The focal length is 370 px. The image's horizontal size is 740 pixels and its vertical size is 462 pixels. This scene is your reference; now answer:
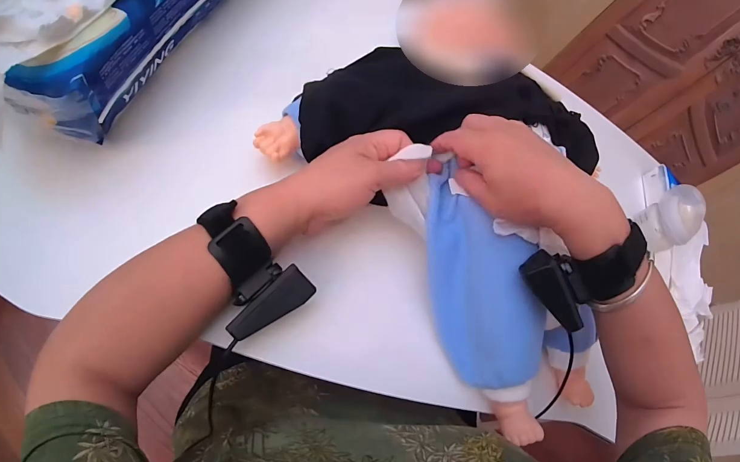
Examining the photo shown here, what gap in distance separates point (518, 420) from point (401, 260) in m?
0.185

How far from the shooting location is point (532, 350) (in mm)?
291

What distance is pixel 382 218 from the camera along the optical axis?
0.330m

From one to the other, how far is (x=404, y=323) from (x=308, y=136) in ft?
0.591

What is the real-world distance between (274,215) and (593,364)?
0.354 m

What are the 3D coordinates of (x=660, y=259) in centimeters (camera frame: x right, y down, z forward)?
(49.1, 4.5, 49.0)

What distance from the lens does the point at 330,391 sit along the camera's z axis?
362 mm

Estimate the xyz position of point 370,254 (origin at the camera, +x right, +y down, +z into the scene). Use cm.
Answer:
(0.1, 2.0, 32.3)

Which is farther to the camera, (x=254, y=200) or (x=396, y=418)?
(x=396, y=418)

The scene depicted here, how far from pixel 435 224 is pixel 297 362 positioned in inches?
6.39

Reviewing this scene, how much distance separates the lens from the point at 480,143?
0.886 ft

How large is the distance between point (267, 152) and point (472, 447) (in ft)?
0.933

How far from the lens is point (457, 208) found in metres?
0.317

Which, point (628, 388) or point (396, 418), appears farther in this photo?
point (396, 418)

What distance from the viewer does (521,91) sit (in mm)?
325

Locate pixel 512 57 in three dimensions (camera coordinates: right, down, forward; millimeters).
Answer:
(139, -174, 323)

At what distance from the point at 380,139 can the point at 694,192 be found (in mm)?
404

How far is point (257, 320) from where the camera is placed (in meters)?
0.253

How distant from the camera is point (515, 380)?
0.292 metres

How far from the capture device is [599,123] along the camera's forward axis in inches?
24.09
